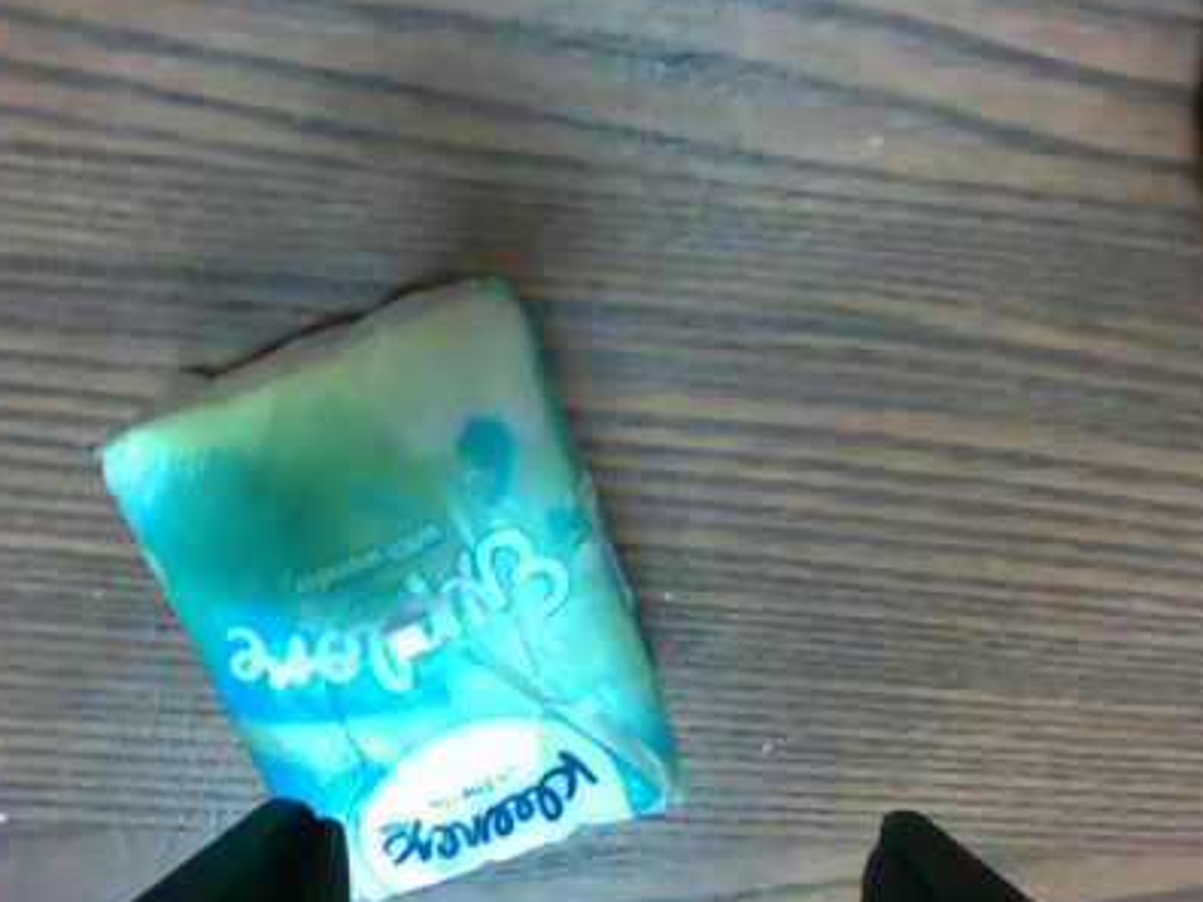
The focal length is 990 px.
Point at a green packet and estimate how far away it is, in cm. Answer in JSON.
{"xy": [359, 508], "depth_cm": 11.5}
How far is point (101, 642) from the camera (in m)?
0.148
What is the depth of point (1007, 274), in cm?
14.4
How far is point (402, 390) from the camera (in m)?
0.114
